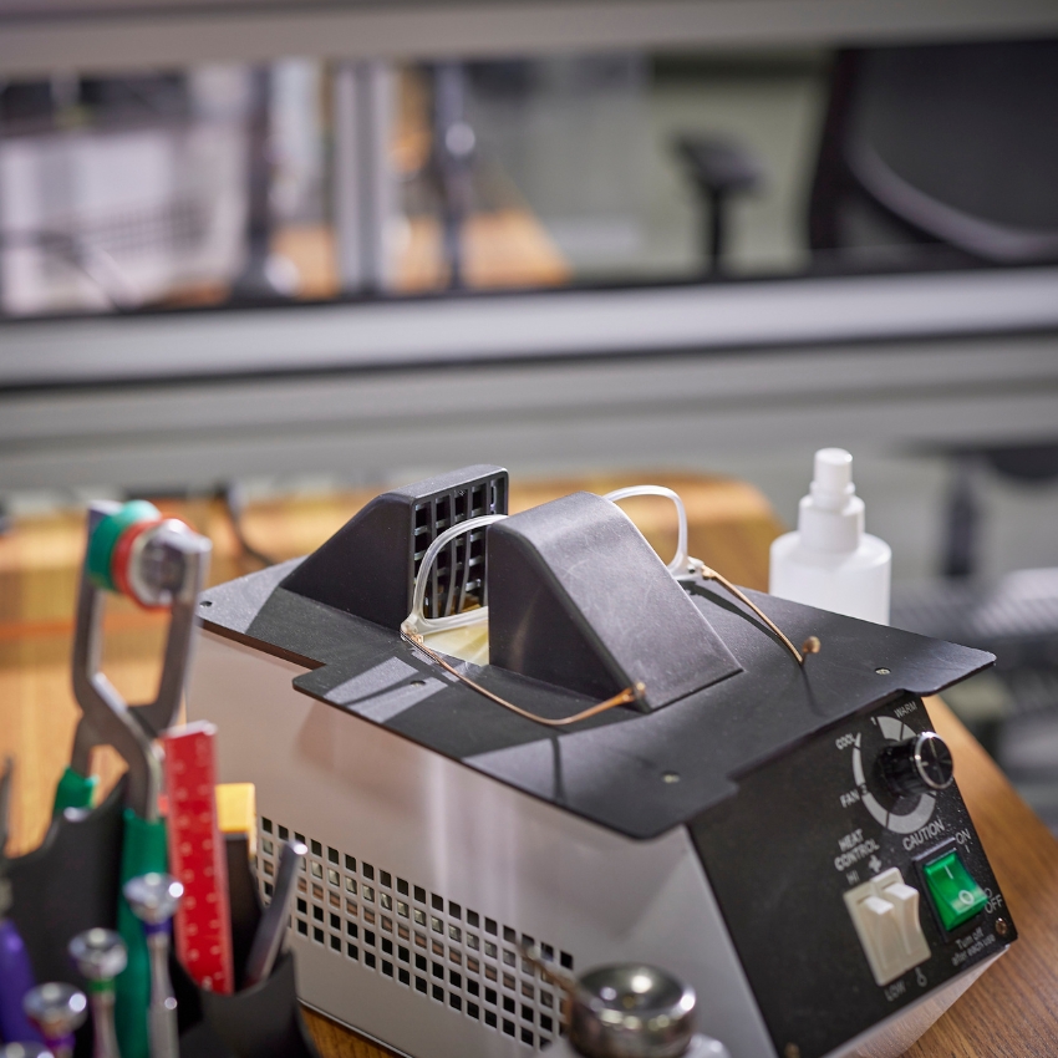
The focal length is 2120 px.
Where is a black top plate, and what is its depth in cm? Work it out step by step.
Location: (617, 739)
Opposite edges: (207, 627), (985, 665)
Apparent size = √((985 - 207)² + (665 - 627)²) = 779 px
Real size ≈ 32.5 cm
Depth = focal length × real size / apparent size = 2120 × 32.5 / 779 = 88.4 cm
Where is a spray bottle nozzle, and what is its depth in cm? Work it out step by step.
Location: (833, 478)
Opposite edges: (832, 509), (834, 448)
Apparent size = √((834 - 832)² + (509 - 448)²) = 61 px
Real size ≈ 3.1 cm
Depth = focal length × real size / apparent size = 2120 × 3.1 / 61 = 107.7 cm
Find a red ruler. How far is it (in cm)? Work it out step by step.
Location: (199, 856)
Opposite edges: (187, 727), (214, 991)
Apparent size = √((214 - 187)² + (991 - 727)²) = 265 px
Real size ≈ 10.1 cm
Depth = focal length × real size / apparent size = 2120 × 10.1 / 265 = 80.8 cm
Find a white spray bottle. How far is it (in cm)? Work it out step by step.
Location: (833, 548)
Opposite edges: (820, 448), (842, 613)
Apparent size = √((842 - 820)² + (613 - 448)²) = 166 px
Real size ≈ 8.6 cm
Depth = focal length × real size / apparent size = 2120 × 8.6 / 166 = 109.8 cm
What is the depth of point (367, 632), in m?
0.957
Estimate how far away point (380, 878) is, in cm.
91.9
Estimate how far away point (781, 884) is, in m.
0.846
